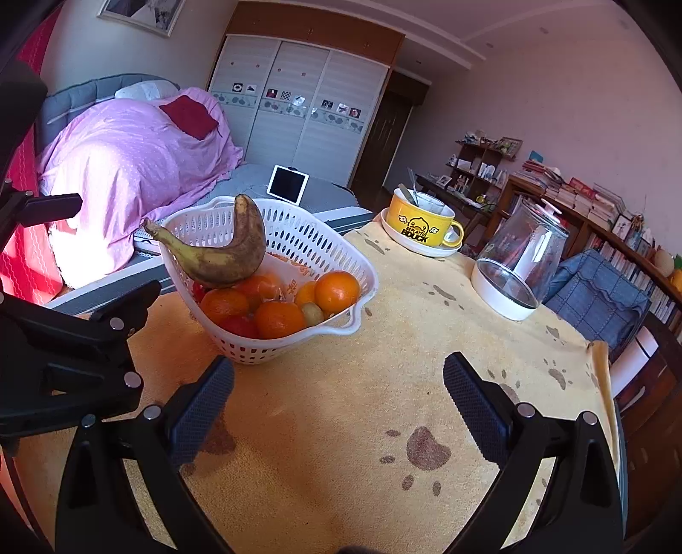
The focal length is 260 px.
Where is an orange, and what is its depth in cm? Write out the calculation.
Location: (278, 320)
Edges: (256, 325), (301, 310)
Apparent size = sqrt((301 - 256)^2 + (325 - 310)^2) = 47 px
Physical size: about 3.4 cm
Distance = focal length * physical size / apparent size = 260 * 3.4 / 47 = 18.8 cm
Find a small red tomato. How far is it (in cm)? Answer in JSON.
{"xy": [242, 326], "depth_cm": 17.0}
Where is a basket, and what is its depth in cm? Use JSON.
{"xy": [294, 233], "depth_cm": 29.2}
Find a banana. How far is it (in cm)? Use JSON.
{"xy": [214, 268], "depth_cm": 16.7}
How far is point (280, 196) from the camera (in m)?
1.339
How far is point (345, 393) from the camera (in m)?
0.204
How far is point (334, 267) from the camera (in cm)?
27.1
